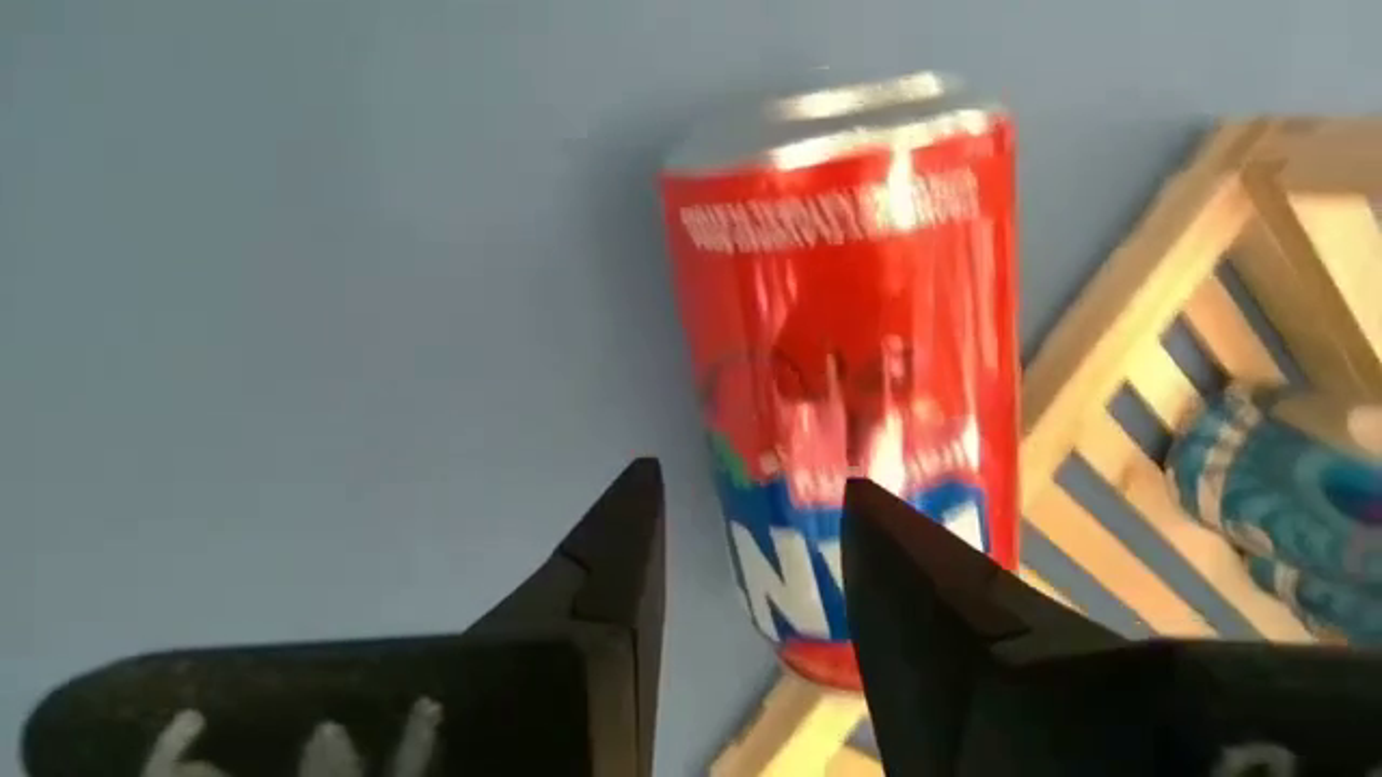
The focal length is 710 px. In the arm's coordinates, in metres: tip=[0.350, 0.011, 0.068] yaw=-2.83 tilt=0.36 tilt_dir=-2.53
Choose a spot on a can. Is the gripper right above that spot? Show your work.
Can: pixel (851, 411)
Where the gripper would land: (643, 400)
Offset right in the picture: about 0.022 m
Offset up in the picture: about 0.011 m
Picture right, in the arm's axes = (cos(yaw), sin(yaw)) = (cos(-2.83), sin(-2.83)) = (-0.952, -0.307)
Picture up, in the arm's axes = (-sin(yaw), cos(yaw)) = (0.307, -0.952)
Move = offset right * picture right + offset up * picture up = 0.022 * (-0.952, -0.307) + 0.011 * (0.307, -0.952) = (-0.018, -0.017) m
Goal = tip + move = (0.350, 0.011) + (-0.018, -0.017) = (0.332, -0.006) m
Length of the move = sqrt((-0.018)^2 + (-0.017)^2) = 0.025 m
Lined up (within 0.02 m)? 0.025 >= 0.02, so no
